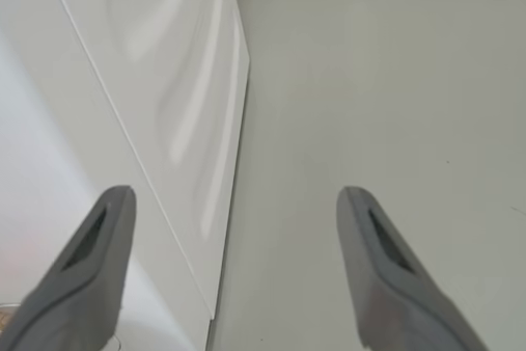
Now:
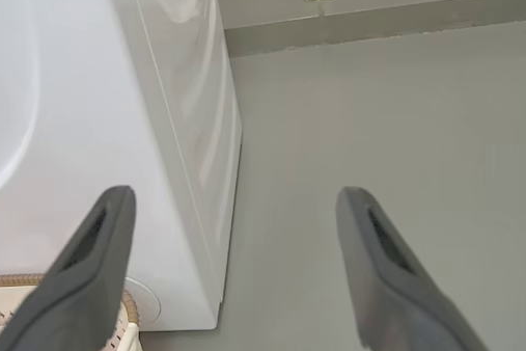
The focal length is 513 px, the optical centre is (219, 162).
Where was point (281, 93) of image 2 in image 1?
[299, 11]
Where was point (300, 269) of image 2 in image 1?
[323, 267]
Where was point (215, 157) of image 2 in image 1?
[201, 112]
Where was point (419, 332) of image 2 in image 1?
on the gripper
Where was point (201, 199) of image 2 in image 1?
[174, 187]
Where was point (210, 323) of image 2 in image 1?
out of view
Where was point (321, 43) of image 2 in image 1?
out of view
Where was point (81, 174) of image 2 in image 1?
out of view
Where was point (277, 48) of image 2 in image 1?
out of view
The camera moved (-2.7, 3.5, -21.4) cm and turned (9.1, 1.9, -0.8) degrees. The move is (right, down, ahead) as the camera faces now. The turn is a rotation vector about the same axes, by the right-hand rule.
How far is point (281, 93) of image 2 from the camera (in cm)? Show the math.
Match in image 1: (299, 11)
Lens distortion: small
Corrected for the turn = (299, 11) rotated by (-9.1, -1.9, 0.8) degrees = (281, 98)
Parallax in y = 98 - 93 = 5 px, too small to triangulate
Depth by eye ≈ 108.4 cm
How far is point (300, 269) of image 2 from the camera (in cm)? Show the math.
Match in image 1: (323, 267)
Lens distortion: small
Corrected for the turn = (323, 267) rotated by (-9.1, -1.9, 0.8) degrees = (308, 356)
Parallax in y = 356 - 269 = 87 px
Pixels from centre = 356 - 162 = 194 px
Depth = (focal length × move down - pixels from centre × move ahead) / parallax = (513 × 3.5 - 194 × (-21.4)) / 87 = (1795.5 - (-4151.6)) / 87 = 5947.1 / 87 = 68.4 cm
